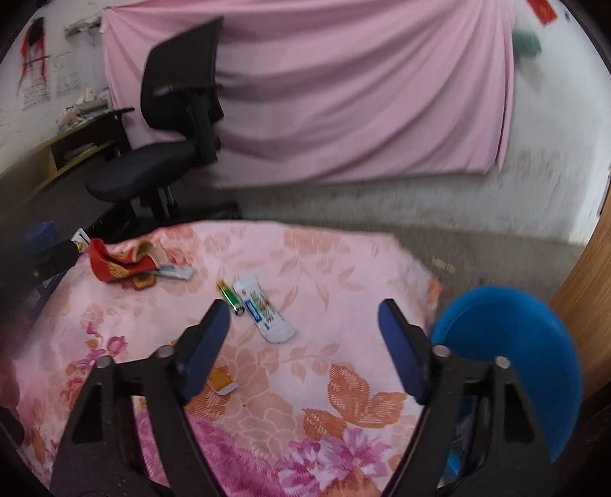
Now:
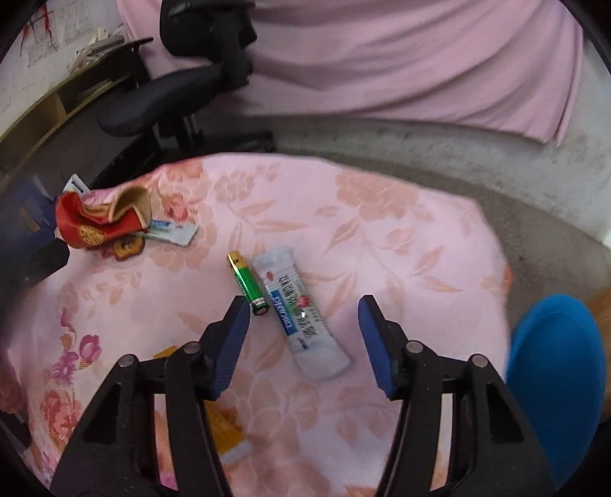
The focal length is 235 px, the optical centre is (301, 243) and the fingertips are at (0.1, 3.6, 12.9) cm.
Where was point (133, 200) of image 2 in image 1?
[146, 250]
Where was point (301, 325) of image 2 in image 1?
[265, 316]
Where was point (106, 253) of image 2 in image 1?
[125, 286]
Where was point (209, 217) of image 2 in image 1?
[201, 262]
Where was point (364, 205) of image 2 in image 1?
[302, 248]
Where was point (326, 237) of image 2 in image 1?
[277, 268]
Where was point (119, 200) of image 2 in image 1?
[139, 248]
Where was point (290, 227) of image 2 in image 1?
[255, 264]
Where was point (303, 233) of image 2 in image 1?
[263, 267]
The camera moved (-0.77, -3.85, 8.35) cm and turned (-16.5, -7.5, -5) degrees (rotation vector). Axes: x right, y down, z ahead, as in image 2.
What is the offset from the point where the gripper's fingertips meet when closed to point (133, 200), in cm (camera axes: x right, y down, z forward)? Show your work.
Match in image 1: (146, 250)
Lens distortion: significant, but it mostly cancels in the depth
With the camera's turn undone = (146, 250) rotated by (16.5, 7.5, 5) degrees = (185, 171)
Parallax in x = 185 - 133 = 52 px
Pixels from centre = 185 - 301 = -116 px
Depth = (focal length * move right - pixels from centre * move ahead) / parallax = (235 * (-0.77) - (-116) * 8.35) / 52 = (-180.95 - (-968.6)) / 52 = 787.65 / 52 = 15.1 cm
Right of the camera ≈ -13.5 cm
Down from the camera ≈ -3.5 cm
Offset = (right, down, depth) - fingertips = (-13.5, -3.5, 15.1) - (0.1, 3.6, 12.9) = (-13.6, -7.1, 2.2) cm
Between the fingers? no
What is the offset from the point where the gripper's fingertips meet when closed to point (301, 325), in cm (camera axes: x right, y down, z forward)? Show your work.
Match in image 1: (265, 316)
Lens distortion: small
With the camera's turn undone = (265, 316) rotated by (16.5, 7.5, 5) degrees = (294, 244)
Parallax in y = 244 - 325 = -81 px
Pixels from centre = 244 - 243 = 1 px
Depth = (focal length * move down - pixels from centre * move ahead) / parallax = (235 * (-3.85) - 1 * 8.35) / (-81) = (-904.75 - 8.35) / (-81) = -913.1 / (-81) = 11.3 cm
Right of the camera ≈ 0.0 cm
Down from the camera ≈ 4.2 cm
Offset = (right, down, depth) - fingertips = (0.0, 4.2, 11.3) - (0.1, 3.6, 12.9) = (-0.1, 0.6, -1.6) cm
Between the fingers? yes
